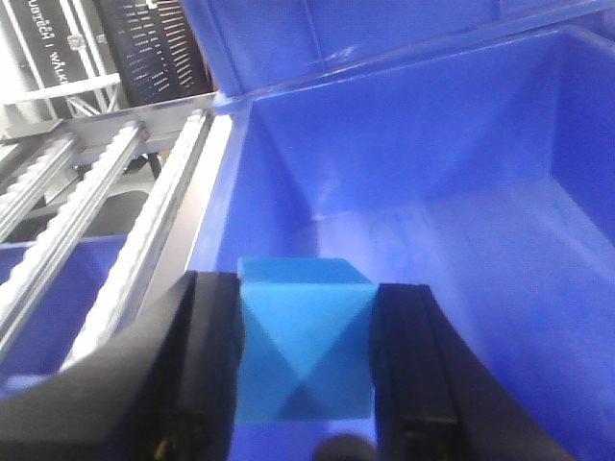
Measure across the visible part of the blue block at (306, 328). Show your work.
True size ≈ 4.0 cm
Opposite edges: (305, 419), (307, 258)
Apparent size = √((307 - 305)² + (419 - 258)²) = 161 px
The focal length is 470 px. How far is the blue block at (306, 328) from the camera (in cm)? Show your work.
Distance = focal length · true size / apparent size = 470 · 4.0 / 161 = 11.7 cm
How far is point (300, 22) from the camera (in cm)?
49.2
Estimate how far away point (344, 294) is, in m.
0.113
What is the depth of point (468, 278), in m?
0.450
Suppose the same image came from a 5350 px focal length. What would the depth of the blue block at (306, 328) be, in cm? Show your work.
Distance = focal length · true size / apparent size = 5350 · 4.0 / 161 = 132.9 cm
